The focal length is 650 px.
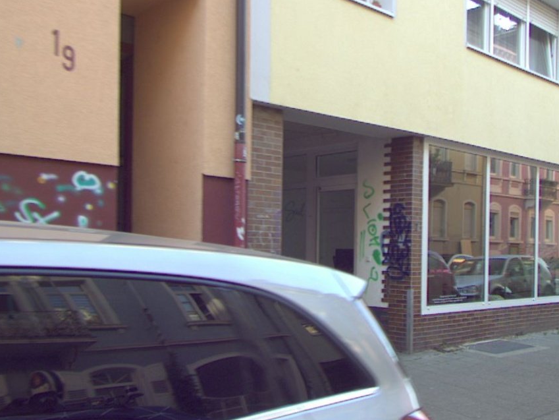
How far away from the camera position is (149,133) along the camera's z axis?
22.8 ft

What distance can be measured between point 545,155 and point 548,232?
241cm

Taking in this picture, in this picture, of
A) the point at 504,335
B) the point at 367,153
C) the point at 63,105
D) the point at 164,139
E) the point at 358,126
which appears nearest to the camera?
the point at 63,105

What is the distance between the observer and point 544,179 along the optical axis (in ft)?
42.5

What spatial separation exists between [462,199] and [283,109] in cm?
1118

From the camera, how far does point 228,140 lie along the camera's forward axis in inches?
252

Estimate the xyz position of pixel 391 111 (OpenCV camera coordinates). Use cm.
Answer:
(137, -115, 817)

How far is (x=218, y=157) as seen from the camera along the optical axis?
630 cm

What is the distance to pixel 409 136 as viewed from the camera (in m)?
8.83

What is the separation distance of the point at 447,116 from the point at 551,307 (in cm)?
445

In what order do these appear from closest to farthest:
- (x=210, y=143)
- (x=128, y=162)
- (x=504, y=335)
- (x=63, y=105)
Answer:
(x=63, y=105)
(x=210, y=143)
(x=128, y=162)
(x=504, y=335)

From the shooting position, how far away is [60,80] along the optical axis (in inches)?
208

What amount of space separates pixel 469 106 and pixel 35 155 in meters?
6.37

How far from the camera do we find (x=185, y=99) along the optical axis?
21.3 ft

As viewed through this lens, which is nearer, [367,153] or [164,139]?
[164,139]

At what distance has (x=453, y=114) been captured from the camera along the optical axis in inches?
361

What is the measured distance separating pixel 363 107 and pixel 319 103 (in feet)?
2.40

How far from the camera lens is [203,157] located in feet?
20.5

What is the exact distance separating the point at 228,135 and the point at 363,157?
3466 millimetres

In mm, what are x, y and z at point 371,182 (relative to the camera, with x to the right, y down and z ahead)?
(1285, -357, 9320)

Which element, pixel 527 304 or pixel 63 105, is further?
pixel 527 304

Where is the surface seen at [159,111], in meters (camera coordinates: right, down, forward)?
(-1.26, -0.98, 6.84)

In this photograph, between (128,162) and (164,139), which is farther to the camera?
(128,162)
